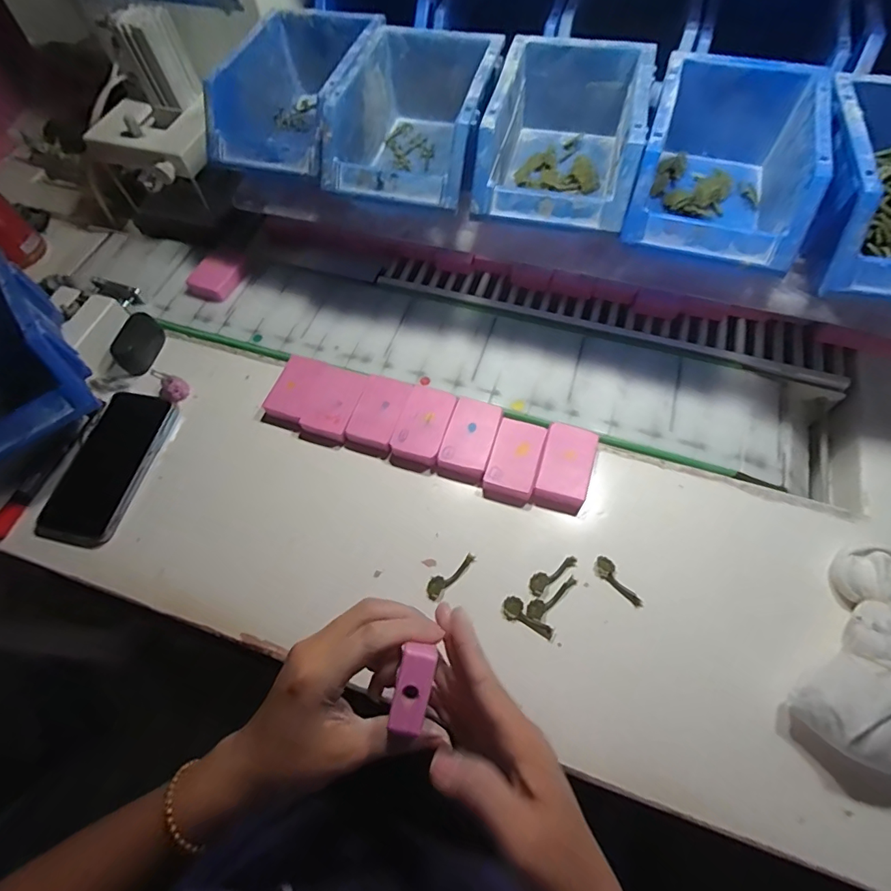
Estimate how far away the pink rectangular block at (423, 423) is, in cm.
44.5
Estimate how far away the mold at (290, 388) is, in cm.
47.3
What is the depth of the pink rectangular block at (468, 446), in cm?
43.5
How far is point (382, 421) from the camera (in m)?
0.44
